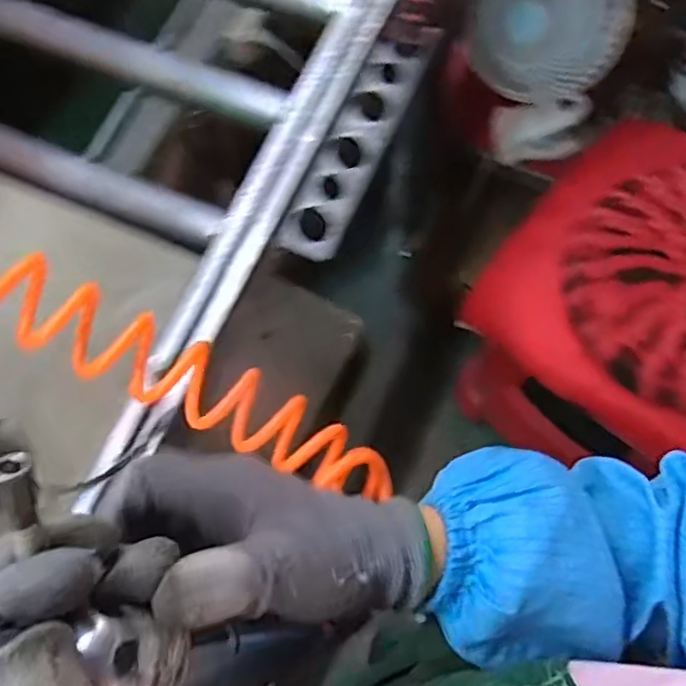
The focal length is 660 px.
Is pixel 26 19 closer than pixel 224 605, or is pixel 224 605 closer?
pixel 224 605

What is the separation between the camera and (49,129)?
119.8 cm

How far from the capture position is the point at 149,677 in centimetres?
21.1

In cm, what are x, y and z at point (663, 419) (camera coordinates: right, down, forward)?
(34.1, 8.1, 70.2)

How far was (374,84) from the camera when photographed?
2.273ft

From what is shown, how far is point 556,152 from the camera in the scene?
3.332 ft

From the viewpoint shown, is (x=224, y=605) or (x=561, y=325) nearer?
(x=224, y=605)

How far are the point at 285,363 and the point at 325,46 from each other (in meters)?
0.604

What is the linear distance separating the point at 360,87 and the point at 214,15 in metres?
0.394

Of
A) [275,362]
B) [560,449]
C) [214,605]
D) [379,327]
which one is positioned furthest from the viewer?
[379,327]

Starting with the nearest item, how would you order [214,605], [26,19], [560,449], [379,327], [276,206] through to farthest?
[214,605] < [276,206] < [26,19] < [560,449] < [379,327]

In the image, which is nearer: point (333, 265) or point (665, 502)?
point (665, 502)

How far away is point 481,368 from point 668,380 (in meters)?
0.514

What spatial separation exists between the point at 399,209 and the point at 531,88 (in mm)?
485

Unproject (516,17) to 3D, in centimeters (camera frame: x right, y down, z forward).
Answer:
(21.9, -41.1, 83.6)

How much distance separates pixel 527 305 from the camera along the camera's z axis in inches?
31.31

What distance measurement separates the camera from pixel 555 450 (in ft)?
3.348

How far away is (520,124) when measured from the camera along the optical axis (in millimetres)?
1037

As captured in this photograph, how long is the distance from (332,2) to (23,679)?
2.325 feet

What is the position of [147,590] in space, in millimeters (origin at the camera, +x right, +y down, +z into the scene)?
(-66, 83, 218)

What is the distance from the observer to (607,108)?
3.255 feet

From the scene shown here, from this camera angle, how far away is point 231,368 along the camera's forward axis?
3.649ft

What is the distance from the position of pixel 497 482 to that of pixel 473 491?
0.040 feet
